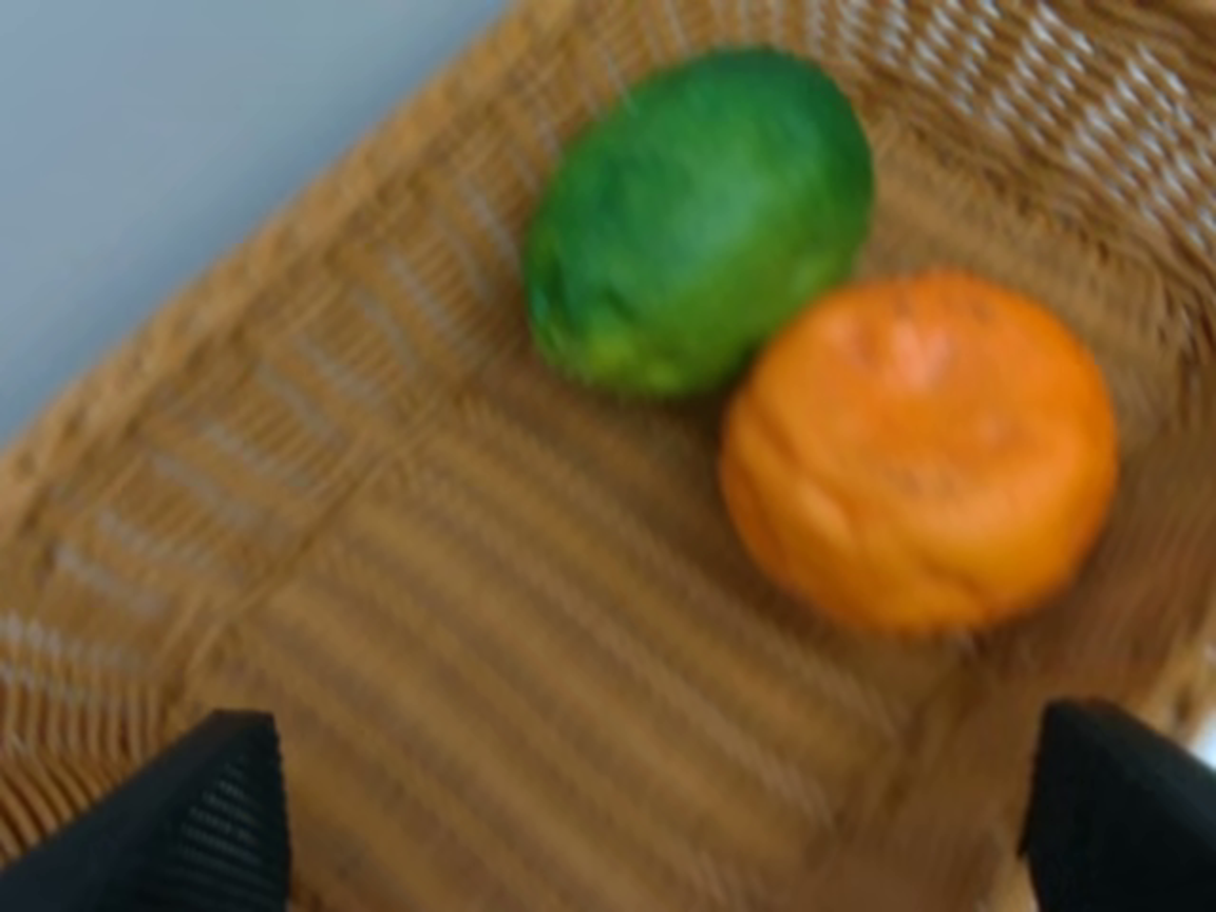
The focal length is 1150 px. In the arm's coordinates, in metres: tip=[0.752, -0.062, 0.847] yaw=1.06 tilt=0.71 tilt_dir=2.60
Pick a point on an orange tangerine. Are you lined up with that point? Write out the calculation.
Orange tangerine: pixel (920, 449)
Spot straight below the gripper: (618, 787)
Offset right in the picture ~ 0.052 m
Offset up in the picture ~ 0.054 m
Picture right, in the arm's axes = (cos(yaw), sin(yaw)) = (cos(1.06), sin(1.06)) = (0.489, 0.872)
Picture up, in the arm's axes = (-sin(yaw), cos(yaw)) = (-0.872, 0.489)
Move = offset right * picture right + offset up * picture up = 0.052 * (0.489, 0.872) + 0.054 * (-0.872, 0.489) = (-0.022, 0.072) m
New position = tip + move = (0.752, -0.062) + (-0.022, 0.072) = (0.730, 0.010) m
Length of the move = sqrt((-0.022)**2 + 0.072**2) = 0.075 m
Lined up (within 0.02 m)? 0.075 >= 0.02, so no
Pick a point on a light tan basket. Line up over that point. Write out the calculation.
Light tan basket: pixel (474, 627)
Spot straight below the gripper: (618, 787)
Offset right in the picture ~ -0.030 m
Offset up in the picture ~ 0.033 m
Picture right, in the arm's axes = (cos(yaw), sin(yaw)) = (cos(1.06), sin(1.06)) = (0.489, 0.872)
Picture up, in the arm's axes = (-sin(yaw), cos(yaw)) = (-0.872, 0.489)
Move = offset right * picture right + offset up * picture up = -0.030 * (0.489, 0.872) + 0.033 * (-0.872, 0.489) = (-0.043, -0.010) m
New position = tip + move = (0.752, -0.062) + (-0.043, -0.010) = (0.709, -0.072) m
Length of the move = sqrt((-0.043)**2 + (-0.010)**2) = 0.044 m
Lined up before the move (within 0.02 m)? 0.044 >= 0.02, so no
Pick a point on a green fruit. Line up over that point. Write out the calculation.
Green fruit: pixel (696, 219)
Spot straight below the gripper: (618, 787)
Offset right in the picture ~ 0.014 m
Offset up in the picture ~ 0.098 m
Picture right, in the arm's axes = (cos(yaw), sin(yaw)) = (cos(1.06), sin(1.06)) = (0.489, 0.872)
Picture up, in the arm's axes = (-sin(yaw), cos(yaw)) = (-0.872, 0.489)
Move = offset right * picture right + offset up * picture up = 0.014 * (0.489, 0.872) + 0.098 * (-0.872, 0.489) = (-0.079, 0.060) m
New position = tip + move = (0.752, -0.062) + (-0.079, 0.060) = (0.673, -0.002) m
Length of the move = sqrt((-0.079)**2 + 0.060**2) = 0.099 m
Lined up before the move (within 0.02 m)? 0.099 >= 0.02, so no
